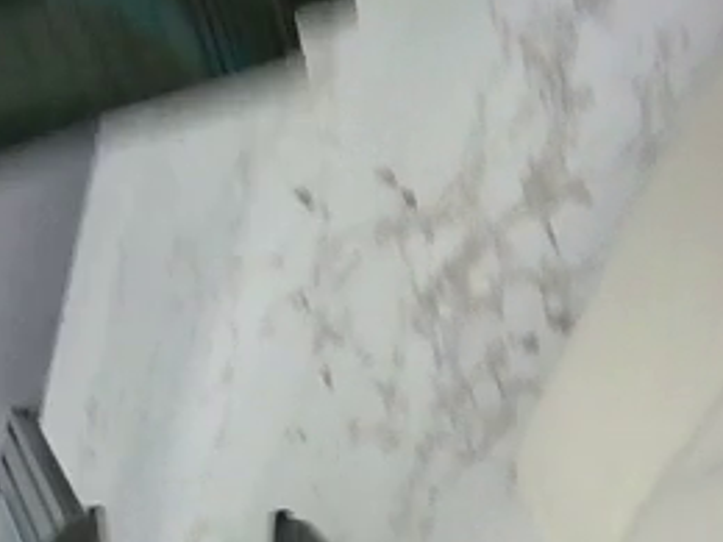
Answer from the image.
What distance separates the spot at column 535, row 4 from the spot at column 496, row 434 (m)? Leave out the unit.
0.151
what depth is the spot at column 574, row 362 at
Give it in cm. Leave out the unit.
36.4
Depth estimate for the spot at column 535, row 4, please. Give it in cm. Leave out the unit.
40.3
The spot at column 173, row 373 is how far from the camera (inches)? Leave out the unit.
24.4
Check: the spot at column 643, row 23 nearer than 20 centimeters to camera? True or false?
False.
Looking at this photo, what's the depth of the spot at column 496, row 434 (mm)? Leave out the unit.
392
